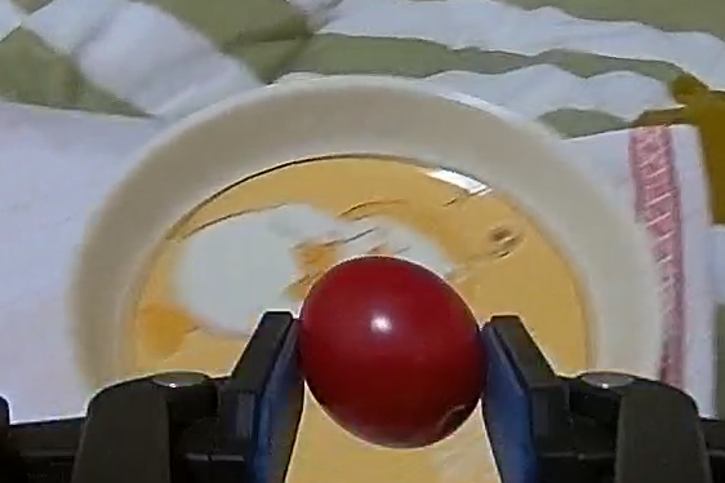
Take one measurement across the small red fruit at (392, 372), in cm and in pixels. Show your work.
Physical size ≈ 2.7 cm
Edges: (392, 257), (392, 447)
Apparent size = 447 - 257 = 190 px
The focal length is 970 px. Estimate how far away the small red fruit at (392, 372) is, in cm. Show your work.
Depth = focal length * physical size / apparent size = 970 * 2.7 / 190 = 13.8 cm
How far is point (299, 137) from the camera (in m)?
0.377
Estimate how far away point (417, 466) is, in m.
0.288
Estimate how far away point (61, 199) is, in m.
0.374
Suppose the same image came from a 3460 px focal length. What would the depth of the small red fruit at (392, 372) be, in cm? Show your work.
Depth = focal length * physical size / apparent size = 3460 * 2.7 / 190 = 49.2 cm
